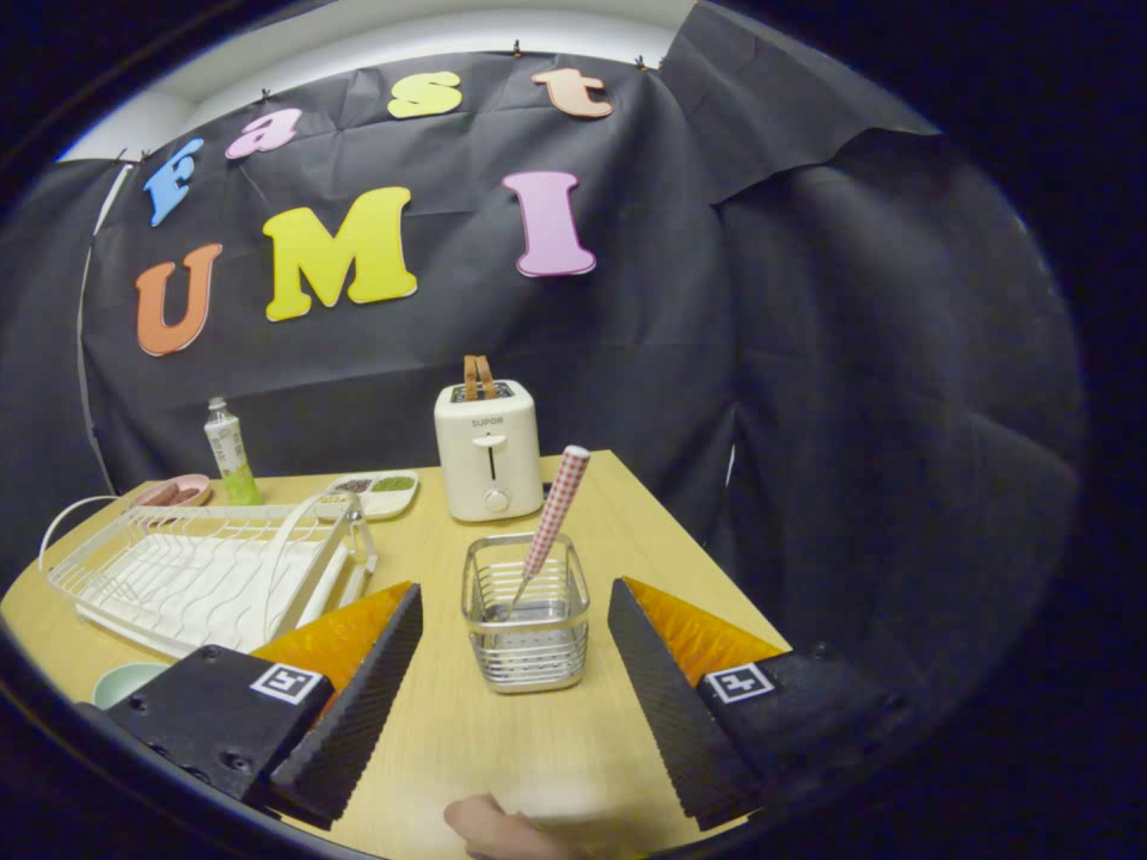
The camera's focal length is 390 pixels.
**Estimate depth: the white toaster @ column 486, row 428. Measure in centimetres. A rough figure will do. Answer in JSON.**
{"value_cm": 43}

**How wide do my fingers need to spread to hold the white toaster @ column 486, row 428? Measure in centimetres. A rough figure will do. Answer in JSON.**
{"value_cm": 12}

